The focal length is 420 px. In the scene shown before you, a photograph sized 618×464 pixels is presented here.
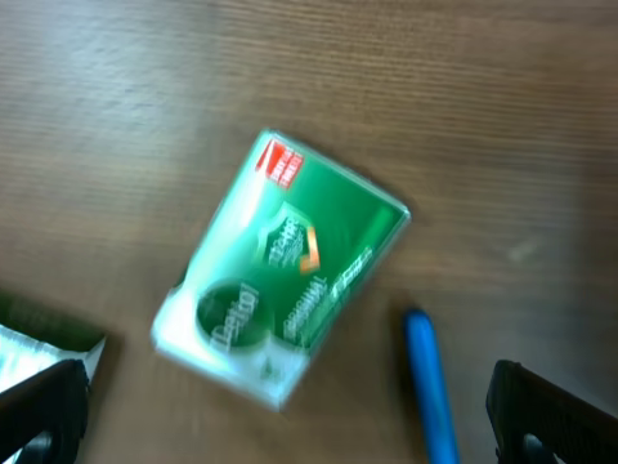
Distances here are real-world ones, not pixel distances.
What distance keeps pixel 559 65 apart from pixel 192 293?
6.00 inches

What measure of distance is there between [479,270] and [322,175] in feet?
0.264

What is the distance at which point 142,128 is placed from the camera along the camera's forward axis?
15.5 cm

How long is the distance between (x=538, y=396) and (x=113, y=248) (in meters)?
0.152

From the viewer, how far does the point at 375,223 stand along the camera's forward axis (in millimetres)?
138

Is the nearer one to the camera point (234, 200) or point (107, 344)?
point (234, 200)

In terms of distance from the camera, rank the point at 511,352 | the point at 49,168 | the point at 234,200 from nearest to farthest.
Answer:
the point at 234,200, the point at 49,168, the point at 511,352

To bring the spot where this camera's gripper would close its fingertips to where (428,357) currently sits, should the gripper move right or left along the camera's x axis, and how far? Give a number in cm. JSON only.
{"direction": "right", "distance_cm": 5.2}

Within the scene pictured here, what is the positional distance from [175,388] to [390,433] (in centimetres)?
9.8

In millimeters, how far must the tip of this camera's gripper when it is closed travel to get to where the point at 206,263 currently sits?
59

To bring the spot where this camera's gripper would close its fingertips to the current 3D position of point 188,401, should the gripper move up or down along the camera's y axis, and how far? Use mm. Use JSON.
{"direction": "down", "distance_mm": 42}

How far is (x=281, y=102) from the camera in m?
0.153

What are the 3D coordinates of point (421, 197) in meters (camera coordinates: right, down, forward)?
(0.043, -0.013, 0.162)

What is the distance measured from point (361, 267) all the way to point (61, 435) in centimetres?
9.5

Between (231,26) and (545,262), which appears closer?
(231,26)

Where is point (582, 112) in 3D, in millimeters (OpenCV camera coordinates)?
(99, -43, 156)

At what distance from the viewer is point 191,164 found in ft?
0.519

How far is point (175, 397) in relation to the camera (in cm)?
18.3

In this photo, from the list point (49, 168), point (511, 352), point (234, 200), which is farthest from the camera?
point (511, 352)

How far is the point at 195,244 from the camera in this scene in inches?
6.53

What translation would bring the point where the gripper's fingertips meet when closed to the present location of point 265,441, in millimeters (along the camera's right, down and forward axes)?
(-15, 62, 95)

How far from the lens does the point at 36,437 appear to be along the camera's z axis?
0.076 meters

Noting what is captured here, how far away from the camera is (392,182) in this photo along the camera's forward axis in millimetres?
161

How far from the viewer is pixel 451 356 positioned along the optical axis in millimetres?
180

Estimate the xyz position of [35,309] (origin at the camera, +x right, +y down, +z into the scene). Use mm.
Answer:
(-117, 33, 172)

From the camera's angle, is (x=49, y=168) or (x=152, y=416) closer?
(x=49, y=168)

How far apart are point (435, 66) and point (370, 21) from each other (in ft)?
0.093
